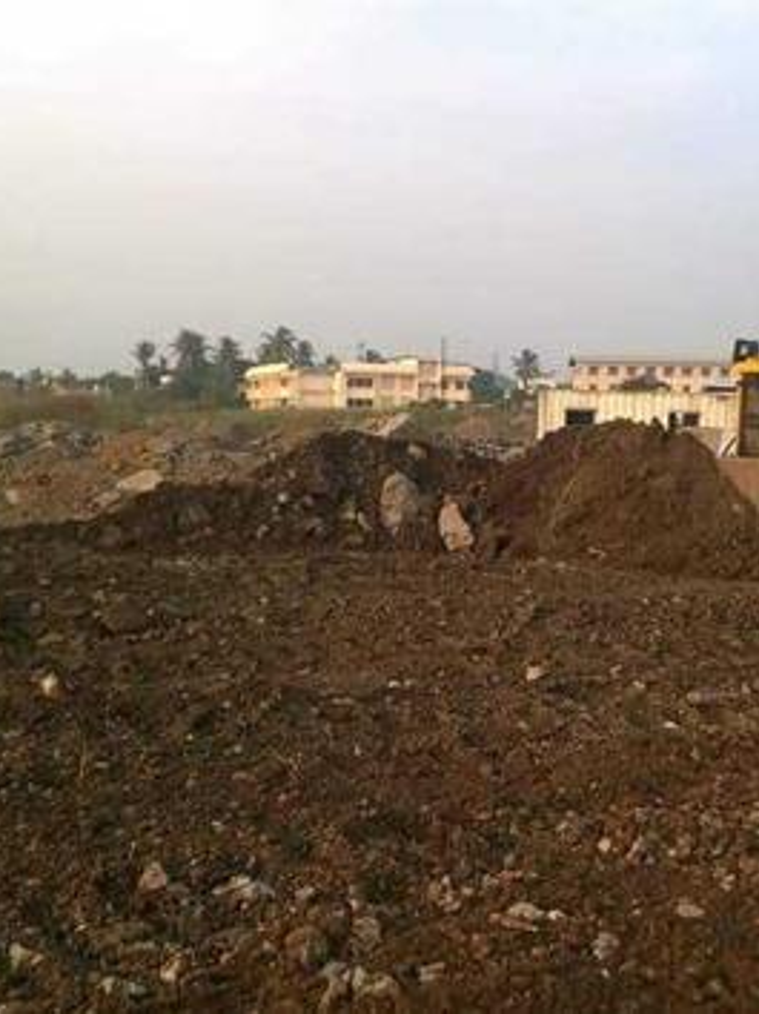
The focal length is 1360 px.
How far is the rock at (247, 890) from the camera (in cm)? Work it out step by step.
Opposite edges: (215, 886), (272, 899)
Real size ≈ 16.7 cm
Apparent size = √((272 - 215)² + (899 - 886)²) = 58 px
Distance = focal length · real size / apparent size = 1360 · 16.7 / 58 = 391.6 cm
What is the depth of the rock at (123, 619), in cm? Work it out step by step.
Opposite edges: (95, 616), (150, 616)
Real size ≈ 30.5 cm
Apparent size = 150 - 95 = 55 px
Distance = focal length · real size / apparent size = 1360 · 30.5 / 55 = 754.2 cm
